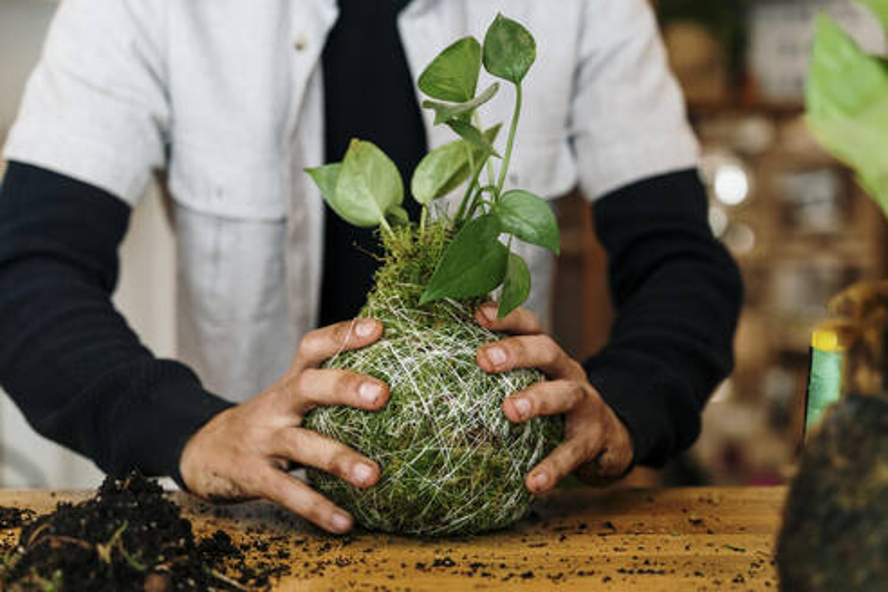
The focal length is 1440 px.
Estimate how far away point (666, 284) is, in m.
1.368
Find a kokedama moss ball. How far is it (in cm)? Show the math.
Position in the image: (432, 412)
Edges: (399, 228), (453, 531)
Size in the image = √((453 − 399)² + (531 − 228)²) = 308 px
Actual size ≈ 21.0 cm
Distance = focal length × actual size ÷ size in the image = 1440 × 21.0 ÷ 308 = 98.2 cm
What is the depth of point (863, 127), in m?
0.747
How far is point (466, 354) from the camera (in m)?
0.985
